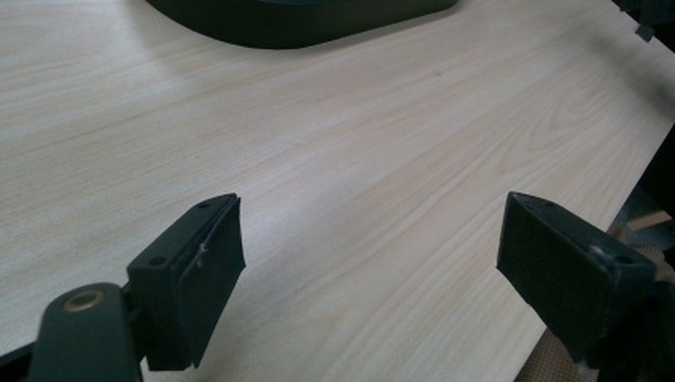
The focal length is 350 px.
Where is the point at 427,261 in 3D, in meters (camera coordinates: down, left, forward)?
(0.034, -0.043, 0.167)

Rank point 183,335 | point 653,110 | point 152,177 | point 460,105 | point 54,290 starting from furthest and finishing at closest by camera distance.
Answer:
1. point 653,110
2. point 460,105
3. point 152,177
4. point 54,290
5. point 183,335

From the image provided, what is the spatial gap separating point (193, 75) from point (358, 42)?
11.2 centimetres

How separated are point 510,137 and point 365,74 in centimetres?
10.9

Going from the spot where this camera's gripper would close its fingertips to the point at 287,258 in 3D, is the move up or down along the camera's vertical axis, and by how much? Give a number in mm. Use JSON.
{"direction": "down", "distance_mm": 21}

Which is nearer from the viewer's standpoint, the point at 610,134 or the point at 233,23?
the point at 233,23

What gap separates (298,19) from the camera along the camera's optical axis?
0.620 ft

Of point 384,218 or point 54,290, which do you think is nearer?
point 54,290

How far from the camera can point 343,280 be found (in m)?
0.149

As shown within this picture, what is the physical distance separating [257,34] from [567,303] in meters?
0.185

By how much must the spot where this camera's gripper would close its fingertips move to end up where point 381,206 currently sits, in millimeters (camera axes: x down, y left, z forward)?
(0, -12, 60)

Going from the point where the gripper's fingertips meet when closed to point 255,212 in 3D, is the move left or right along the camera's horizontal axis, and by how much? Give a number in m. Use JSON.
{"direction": "left", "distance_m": 0.045}

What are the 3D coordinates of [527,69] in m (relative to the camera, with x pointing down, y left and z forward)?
(-0.103, -0.160, 0.289)

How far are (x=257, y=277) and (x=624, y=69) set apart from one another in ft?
1.408

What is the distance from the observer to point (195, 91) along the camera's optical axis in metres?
0.169

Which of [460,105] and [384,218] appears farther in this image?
[460,105]

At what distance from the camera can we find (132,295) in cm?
6.6

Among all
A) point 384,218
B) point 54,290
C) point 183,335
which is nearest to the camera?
point 183,335

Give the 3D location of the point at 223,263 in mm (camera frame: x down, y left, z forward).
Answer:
(18, 29, 87)

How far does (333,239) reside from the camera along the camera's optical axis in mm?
157

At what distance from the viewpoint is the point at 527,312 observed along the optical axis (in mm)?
171

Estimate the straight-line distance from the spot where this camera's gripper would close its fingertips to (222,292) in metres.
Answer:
0.050

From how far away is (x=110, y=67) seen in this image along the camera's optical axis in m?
0.160

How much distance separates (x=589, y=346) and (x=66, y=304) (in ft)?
0.322

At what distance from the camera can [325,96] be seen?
0.197 metres

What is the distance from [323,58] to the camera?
0.695 ft

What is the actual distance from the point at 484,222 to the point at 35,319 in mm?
197
